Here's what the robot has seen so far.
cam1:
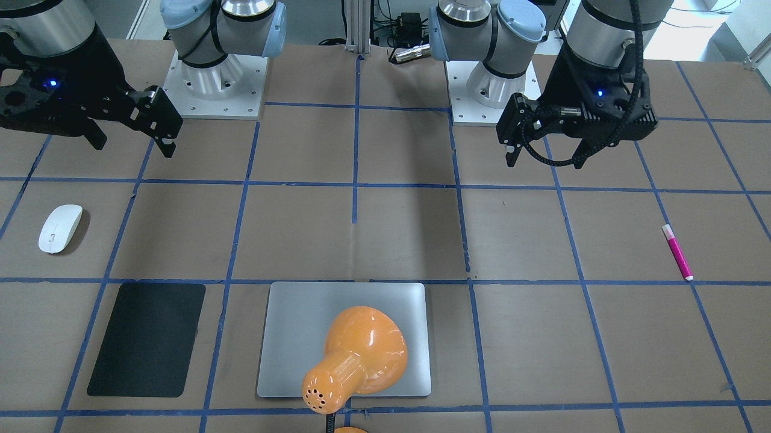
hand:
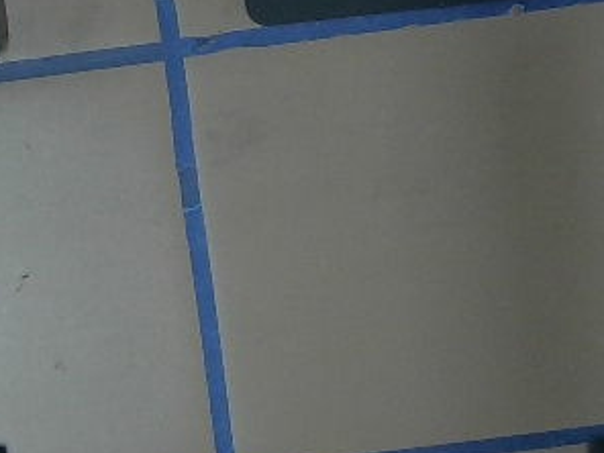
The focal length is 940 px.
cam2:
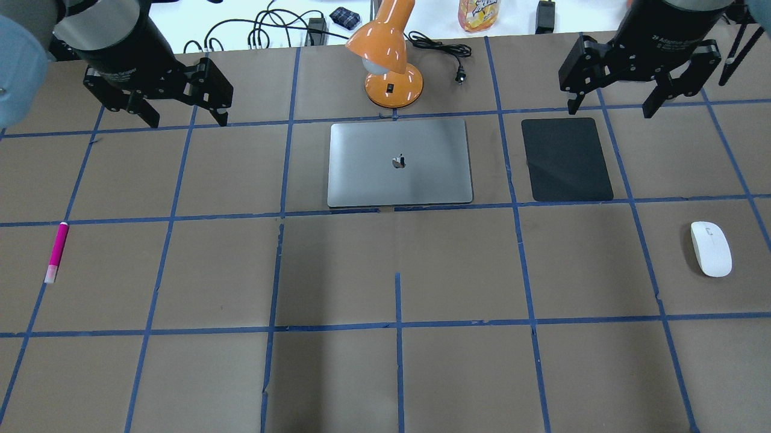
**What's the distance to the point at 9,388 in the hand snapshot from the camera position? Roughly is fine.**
52 centimetres

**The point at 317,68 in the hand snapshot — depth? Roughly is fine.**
49 centimetres

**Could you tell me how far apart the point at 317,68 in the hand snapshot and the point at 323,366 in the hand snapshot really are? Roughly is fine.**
16 centimetres

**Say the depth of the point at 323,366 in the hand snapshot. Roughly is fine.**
53 centimetres

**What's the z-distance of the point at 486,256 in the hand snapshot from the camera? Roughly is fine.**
52 centimetres

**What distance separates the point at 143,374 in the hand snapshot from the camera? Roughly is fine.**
52 centimetres

